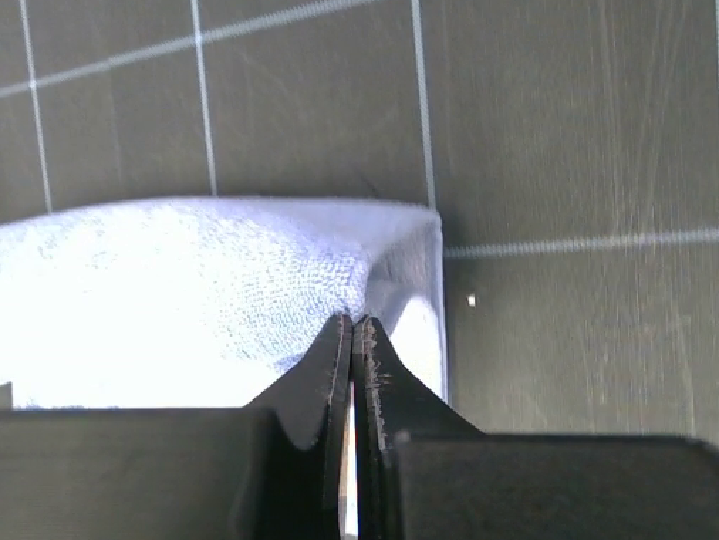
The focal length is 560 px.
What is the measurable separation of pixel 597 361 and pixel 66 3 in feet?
1.005

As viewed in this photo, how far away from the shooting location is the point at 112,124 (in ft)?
0.923

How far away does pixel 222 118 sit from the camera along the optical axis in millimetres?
258

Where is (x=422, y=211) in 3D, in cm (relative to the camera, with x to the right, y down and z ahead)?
(2.4, -2.3, 21.4)

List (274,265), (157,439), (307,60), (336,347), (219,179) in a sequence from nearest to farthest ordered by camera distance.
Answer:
(157,439) < (336,347) < (274,265) < (307,60) < (219,179)

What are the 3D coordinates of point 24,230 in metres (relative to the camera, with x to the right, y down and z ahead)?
(-0.135, -0.016, 0.224)

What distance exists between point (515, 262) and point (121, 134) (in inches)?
7.98

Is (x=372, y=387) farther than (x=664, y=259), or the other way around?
(x=664, y=259)

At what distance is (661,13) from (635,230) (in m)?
0.076

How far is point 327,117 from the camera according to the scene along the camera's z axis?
23.9cm

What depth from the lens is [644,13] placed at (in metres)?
0.192

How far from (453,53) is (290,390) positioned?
0.170 m

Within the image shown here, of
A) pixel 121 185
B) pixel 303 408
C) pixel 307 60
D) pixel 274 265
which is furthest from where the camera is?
pixel 121 185

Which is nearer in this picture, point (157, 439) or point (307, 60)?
point (157, 439)

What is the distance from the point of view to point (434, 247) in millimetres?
214

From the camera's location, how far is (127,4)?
0.271 meters

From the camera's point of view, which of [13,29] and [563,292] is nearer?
[563,292]

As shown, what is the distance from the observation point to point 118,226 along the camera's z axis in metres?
0.203

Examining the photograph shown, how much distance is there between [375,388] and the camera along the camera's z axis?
94mm

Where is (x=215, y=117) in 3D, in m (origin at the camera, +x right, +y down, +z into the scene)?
(-0.067, -0.071, 0.259)

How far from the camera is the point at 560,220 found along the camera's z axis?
0.209 m

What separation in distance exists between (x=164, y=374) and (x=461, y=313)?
0.116 m

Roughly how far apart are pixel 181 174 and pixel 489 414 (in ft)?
0.590
